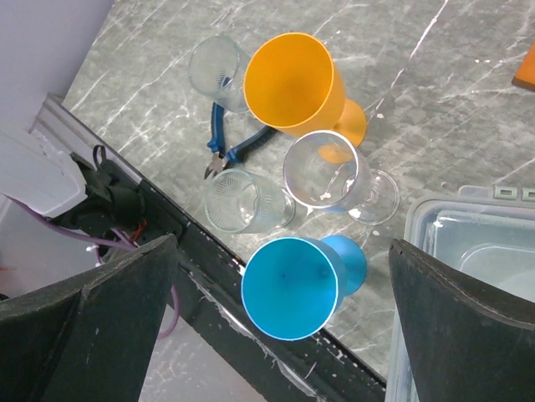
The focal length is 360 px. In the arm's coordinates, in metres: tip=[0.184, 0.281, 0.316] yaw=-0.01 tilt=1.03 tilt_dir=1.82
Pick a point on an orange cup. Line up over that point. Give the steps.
Orange cup: pixel (299, 104)
Going straight down, the gripper lands at: (391, 241)
Gap right in the picture ~ -0.078 m
Gap up in the picture ~ 0.146 m
Picture right, in the arm's axes = (cos(yaw), sin(yaw)) = (cos(-0.01), sin(-0.01)) = (1.000, -0.010)
Picture up, in the arm's axes = (-sin(yaw), cos(yaw)) = (0.010, 1.000)
Move = gap right * picture right + gap up * picture up = -0.078 * (1.000, -0.010) + 0.146 * (0.010, 1.000) = (-0.077, 0.147) m
New position = tip + move = (0.184, 0.281) + (-0.077, 0.147) = (0.107, 0.428) m
Distance to move = sqrt((-0.077)**2 + 0.147**2) = 0.166 m
Lined up before the move (within 0.02 m)? 0.166 >= 0.02, so no
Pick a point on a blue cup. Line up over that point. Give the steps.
Blue cup: pixel (304, 272)
Going straight down, the gripper lands at: (391, 241)
Gap right in the picture ~ -0.082 m
Gap up in the picture ~ -0.033 m
Picture right, in the arm's axes = (cos(yaw), sin(yaw)) = (cos(-0.01), sin(-0.01)) = (1.000, -0.010)
Picture up, in the arm's axes = (-sin(yaw), cos(yaw)) = (0.010, 1.000)
Move = gap right * picture right + gap up * picture up = -0.082 * (1.000, -0.010) + (-0.033) * (0.010, 1.000) = (-0.082, -0.032) m
New position = tip + move = (0.184, 0.281) + (-0.082, -0.032) = (0.102, 0.249) m
Distance to move = sqrt((-0.082)**2 + (-0.032)**2) = 0.088 m
Lined up before the move (within 0.02 m)? 0.088 >= 0.02, so no
